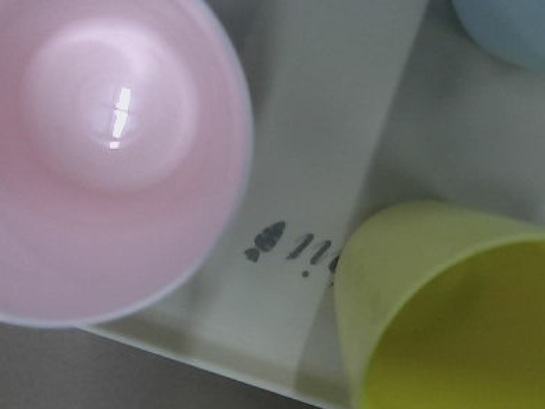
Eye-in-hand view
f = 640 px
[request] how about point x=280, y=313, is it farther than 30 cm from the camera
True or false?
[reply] false
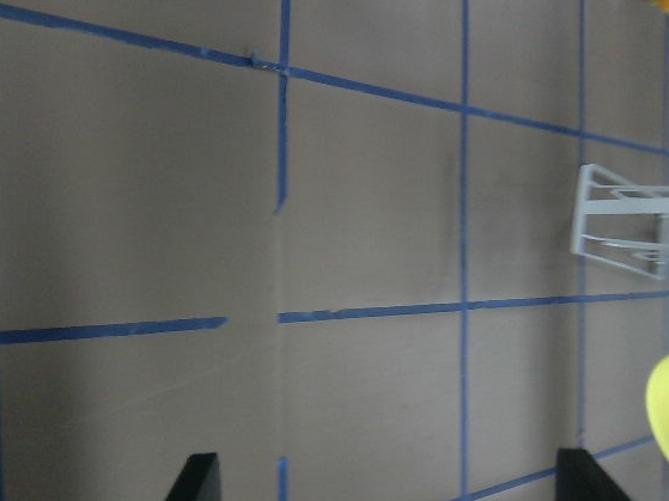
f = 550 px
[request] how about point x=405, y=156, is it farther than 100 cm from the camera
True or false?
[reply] false
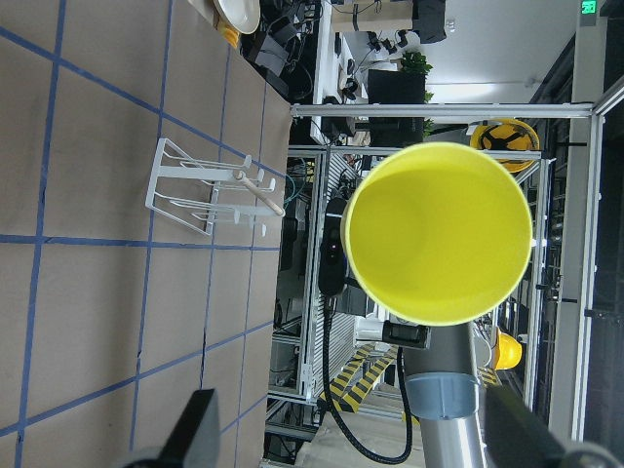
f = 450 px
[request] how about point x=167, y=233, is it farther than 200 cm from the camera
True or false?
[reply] false
